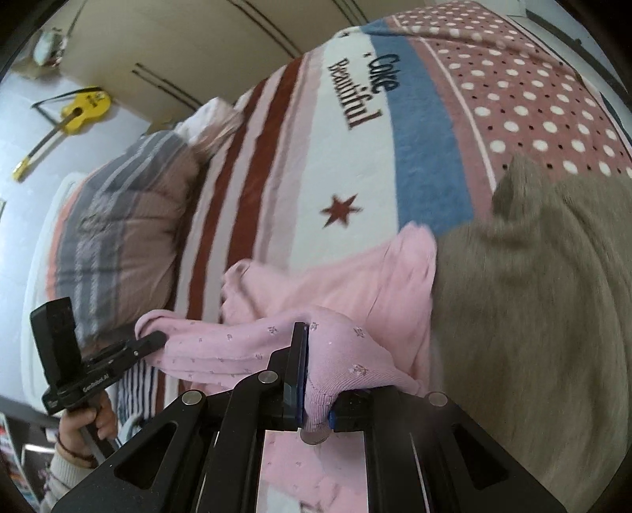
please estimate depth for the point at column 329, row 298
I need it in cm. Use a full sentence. The camera depth at the point at column 329, row 298 is 24.3cm.
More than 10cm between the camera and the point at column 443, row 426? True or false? False
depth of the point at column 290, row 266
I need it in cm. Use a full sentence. Seen from the camera, the point at column 290, row 266 lies at a depth of 30.1cm.
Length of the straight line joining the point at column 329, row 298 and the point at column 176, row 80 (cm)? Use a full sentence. Between the point at column 329, row 298 and the point at column 176, row 80, the distance is 182.8cm.
